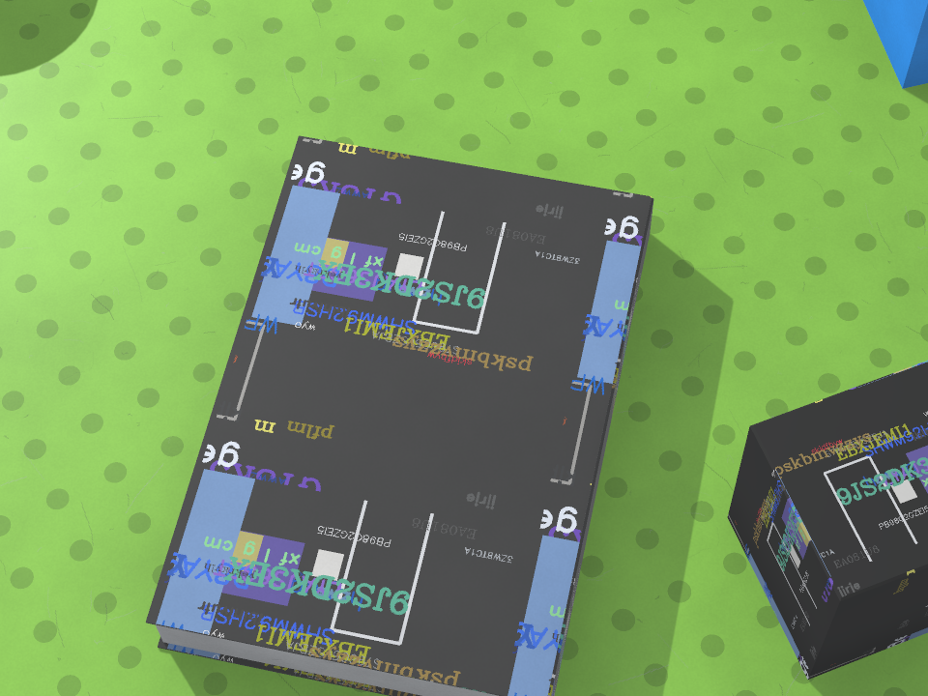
Query: Roughly how far is the spot at (x=381, y=260) from the spot at (x=103, y=29) in the actual scene? I need it in inches.
Result: Close to 6.8 inches.
Query: Based on this photo, what's the distance between the spot at (x=575, y=358) and the spot at (x=482, y=298)? I need it in inches.
Result: About 1.6 inches.
Query: How far into the scene is the spot at (x=923, y=162), counting from the camera? I need it in inches.
Result: Its depth is about 29.2 inches.
Query: Estimate how far from the lens the spot at (x=103, y=29) is. I need it in inches.
Result: Roughly 30.7 inches.
